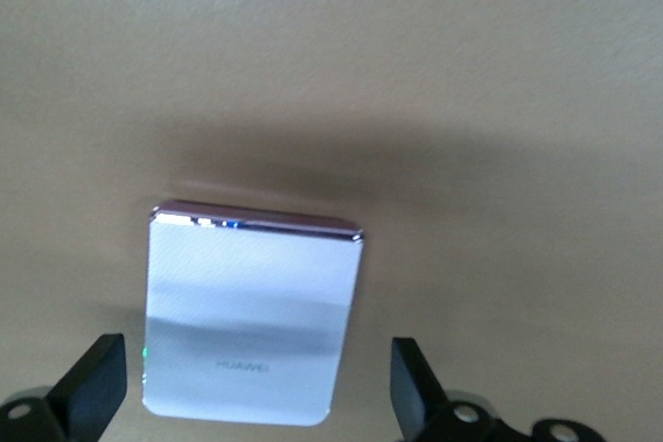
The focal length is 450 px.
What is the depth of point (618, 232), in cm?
17.3
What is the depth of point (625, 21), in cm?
15.1
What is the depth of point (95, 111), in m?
0.159
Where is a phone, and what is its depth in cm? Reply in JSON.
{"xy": [251, 287], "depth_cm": 16.0}
